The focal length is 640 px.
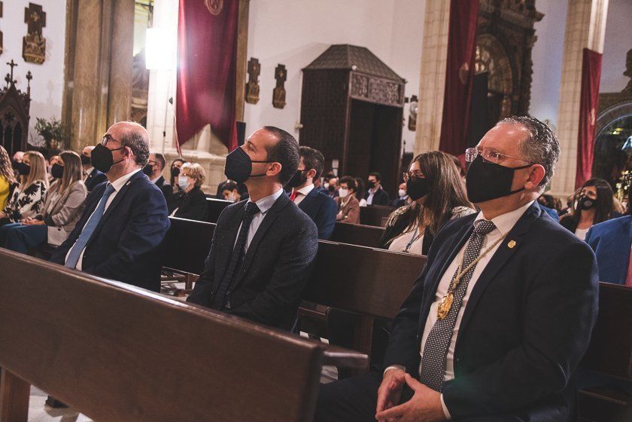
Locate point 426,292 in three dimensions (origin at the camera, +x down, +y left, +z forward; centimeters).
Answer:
(29, -40, 232)

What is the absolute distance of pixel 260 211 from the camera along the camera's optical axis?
3078 millimetres

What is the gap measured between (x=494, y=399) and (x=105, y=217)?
2.57m

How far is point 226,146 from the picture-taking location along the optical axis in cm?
1041

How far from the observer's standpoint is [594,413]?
8.68 ft

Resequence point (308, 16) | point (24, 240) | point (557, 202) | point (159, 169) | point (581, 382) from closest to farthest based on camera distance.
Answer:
1. point (581, 382)
2. point (24, 240)
3. point (159, 169)
4. point (557, 202)
5. point (308, 16)

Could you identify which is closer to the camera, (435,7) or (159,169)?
(159,169)

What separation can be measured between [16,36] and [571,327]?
12.7 meters

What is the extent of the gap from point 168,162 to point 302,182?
208 inches

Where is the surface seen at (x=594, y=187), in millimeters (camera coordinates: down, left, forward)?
(-193, -2273, 5219)

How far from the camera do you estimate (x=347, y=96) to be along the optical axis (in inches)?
593

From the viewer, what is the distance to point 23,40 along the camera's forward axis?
12266 millimetres

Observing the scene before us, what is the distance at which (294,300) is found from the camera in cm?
289

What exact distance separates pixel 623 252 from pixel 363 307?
1.42 m

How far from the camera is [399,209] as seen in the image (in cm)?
390

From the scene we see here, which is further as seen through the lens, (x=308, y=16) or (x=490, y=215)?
(x=308, y=16)

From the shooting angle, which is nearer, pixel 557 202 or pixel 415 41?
pixel 557 202

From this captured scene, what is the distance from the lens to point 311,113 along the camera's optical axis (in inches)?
607

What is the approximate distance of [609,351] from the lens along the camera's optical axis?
2.26 metres

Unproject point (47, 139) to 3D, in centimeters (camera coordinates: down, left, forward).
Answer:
(-134, 503, 1196)

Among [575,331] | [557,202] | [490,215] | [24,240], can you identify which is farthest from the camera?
[557,202]

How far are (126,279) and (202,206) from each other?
2.96 m

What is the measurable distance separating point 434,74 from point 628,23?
14.1 meters
